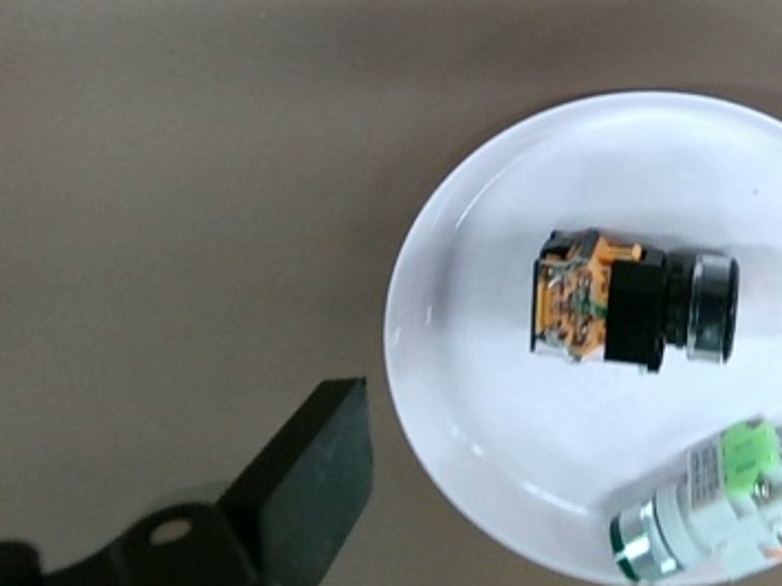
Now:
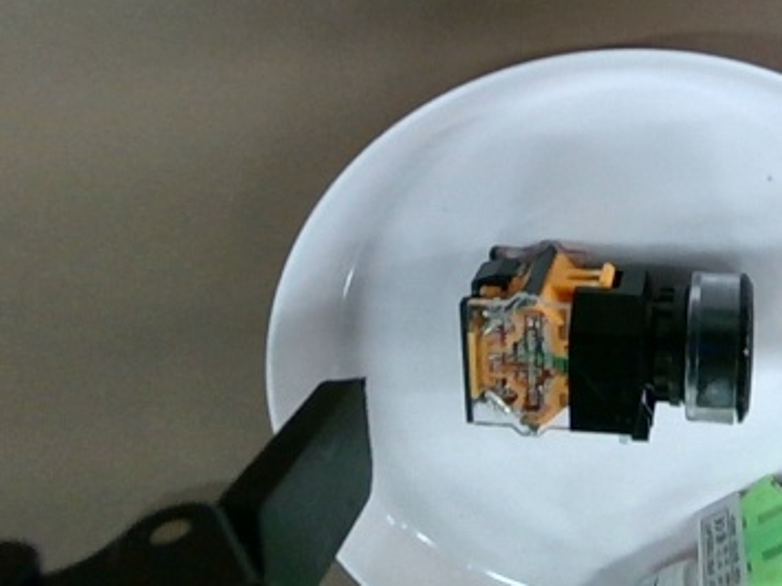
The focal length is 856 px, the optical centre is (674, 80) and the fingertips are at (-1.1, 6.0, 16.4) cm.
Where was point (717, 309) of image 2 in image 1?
[713, 280]
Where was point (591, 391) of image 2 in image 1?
[621, 331]
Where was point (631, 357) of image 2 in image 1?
[651, 309]
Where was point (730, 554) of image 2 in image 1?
[712, 471]
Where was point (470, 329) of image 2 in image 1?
[539, 282]
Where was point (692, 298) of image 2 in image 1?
[696, 272]
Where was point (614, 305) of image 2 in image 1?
[641, 272]
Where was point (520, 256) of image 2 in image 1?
[573, 237]
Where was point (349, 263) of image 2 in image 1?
[449, 238]
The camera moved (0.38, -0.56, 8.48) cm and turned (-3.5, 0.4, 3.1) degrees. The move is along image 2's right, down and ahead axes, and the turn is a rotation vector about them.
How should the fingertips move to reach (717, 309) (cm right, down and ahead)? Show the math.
Match in image 1: (713, 280)
Lens distortion: small
Corrected for the turn = (713, 280) rotated by (3.5, -0.4, -3.1) degrees = (716, 223)
Parallax in y = 223 − 309 = -86 px
Pixels from centre = 223 − 80 = 143 px
Depth = (focal length × move down − pixels from centre × move ahead) ÷ parallax = (856 × (-0.56) − 143 × 8.48) ÷ (-86) = (-479.36 − 1212.64) ÷ (-86) = -1692 ÷ (-86) = 19.7 cm
Right of the camera = (x − centre x) × depth ÷ focal length = (717 − 674) × 19.7 ÷ 856 = 1.0 cm
Down from the camera = (y − centre y) × depth ÷ focal length = (309 − 80) × 19.7 ÷ 856 = 5.3 cm
Offset = (right, down, depth) − fingertips = (1.0, 5.3, 19.7) − (-1.1, 6.0, 16.4) = (2.1, -0.7, 3.3) cm
Would closing now pinch that exact spot? no
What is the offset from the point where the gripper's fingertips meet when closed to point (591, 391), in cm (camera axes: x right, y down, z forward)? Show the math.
Match in image 1: (621, 331)
Lens distortion: small
Corrected for the turn = (621, 331) rotated by (3.5, -0.4, -3.1) degrees = (628, 278)
Parallax in y = 278 − 391 = -113 px
Pixels from centre = 278 − 80 = 198 px
Depth = (focal length × move down − pixels from centre × move ahead) ÷ parallax = (856 × (-0.56) − 198 × 8.48) ÷ (-113) = (-479.36 − 1679.04) ÷ (-113) = -2158.4 ÷ (-113) = 19.1 cm
Right of the camera = (x − centre x) × depth ÷ focal length = (591 − 674) × 19.1 ÷ 856 = -1.9 cm
Down from the camera = (y − centre y) × depth ÷ focal length = (391 − 80) × 19.1 ÷ 856 = 6.9 cm
Offset = (right, down, depth) − fingertips = (-1.9, 6.9, 19.1) − (-1.1, 6.0, 16.4) = (-0.8, 0.9, 2.7) cm
Would closing now pinch that exact spot? no
